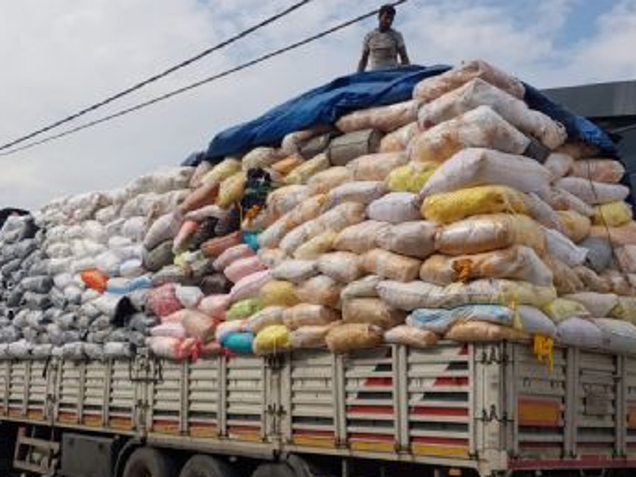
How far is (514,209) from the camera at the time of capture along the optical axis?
648cm

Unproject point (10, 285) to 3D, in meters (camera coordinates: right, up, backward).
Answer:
(-4.32, -0.66, -12.88)

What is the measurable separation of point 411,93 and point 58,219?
21.0ft

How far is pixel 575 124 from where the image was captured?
7860mm

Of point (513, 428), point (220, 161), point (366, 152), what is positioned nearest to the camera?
point (513, 428)

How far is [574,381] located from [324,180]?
2736mm

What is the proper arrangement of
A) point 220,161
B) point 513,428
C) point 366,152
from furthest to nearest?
point 220,161
point 366,152
point 513,428

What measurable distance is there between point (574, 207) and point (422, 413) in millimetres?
2184

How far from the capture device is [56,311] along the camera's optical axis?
11.4 meters

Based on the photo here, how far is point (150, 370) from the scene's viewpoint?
31.6 ft

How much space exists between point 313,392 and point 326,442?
436 mm

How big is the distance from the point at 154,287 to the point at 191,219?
2.79 ft

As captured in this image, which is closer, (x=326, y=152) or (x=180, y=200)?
(x=326, y=152)

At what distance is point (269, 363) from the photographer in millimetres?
8029

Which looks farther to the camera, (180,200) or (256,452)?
(180,200)

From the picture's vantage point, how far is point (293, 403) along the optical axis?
7753mm

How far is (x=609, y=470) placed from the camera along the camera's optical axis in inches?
284

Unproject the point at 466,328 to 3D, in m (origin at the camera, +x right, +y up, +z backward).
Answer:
(0.99, -0.60, -6.14)

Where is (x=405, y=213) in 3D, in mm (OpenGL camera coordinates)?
(661, 187, -6961)

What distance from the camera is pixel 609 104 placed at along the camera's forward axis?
517 inches

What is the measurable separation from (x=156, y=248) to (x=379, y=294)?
389cm

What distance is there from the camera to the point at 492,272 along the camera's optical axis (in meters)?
6.21
